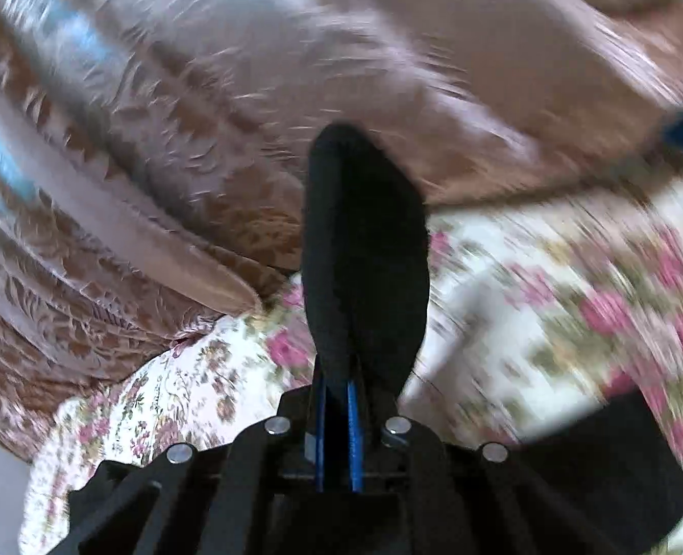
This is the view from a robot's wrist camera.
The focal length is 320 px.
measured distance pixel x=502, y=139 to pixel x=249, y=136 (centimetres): 27.9
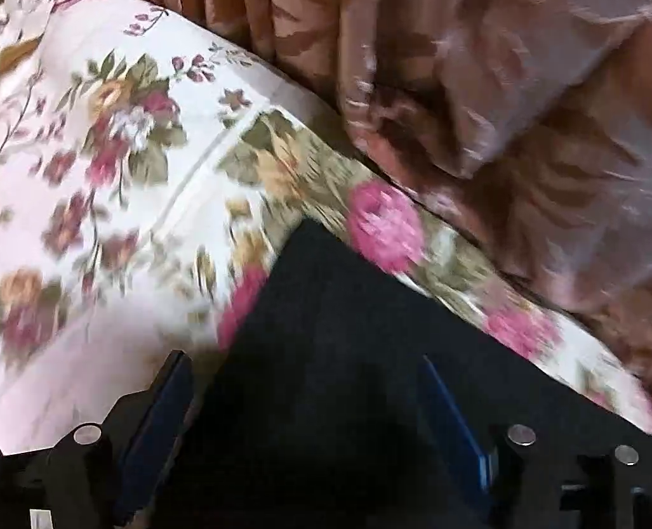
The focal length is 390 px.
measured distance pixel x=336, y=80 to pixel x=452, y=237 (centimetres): 11.8
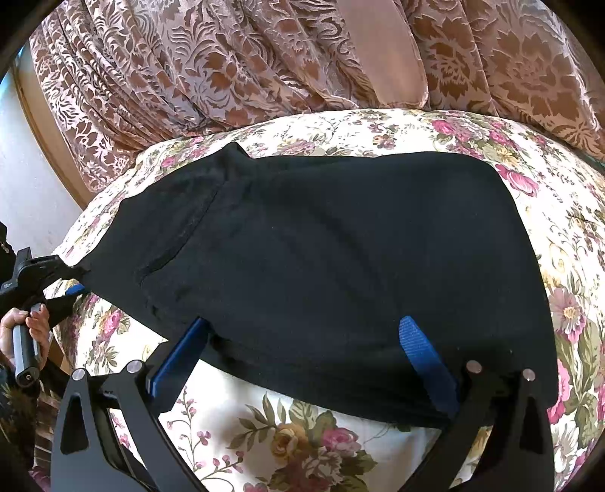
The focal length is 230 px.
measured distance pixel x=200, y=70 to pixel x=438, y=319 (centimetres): 57.4
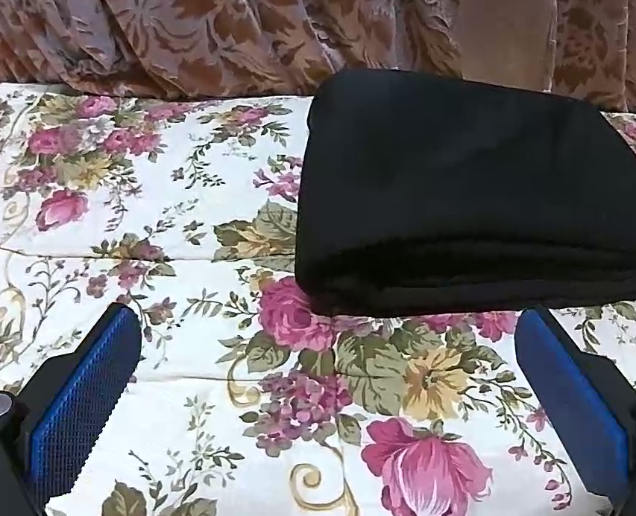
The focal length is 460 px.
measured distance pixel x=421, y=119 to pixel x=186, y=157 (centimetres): 22.4
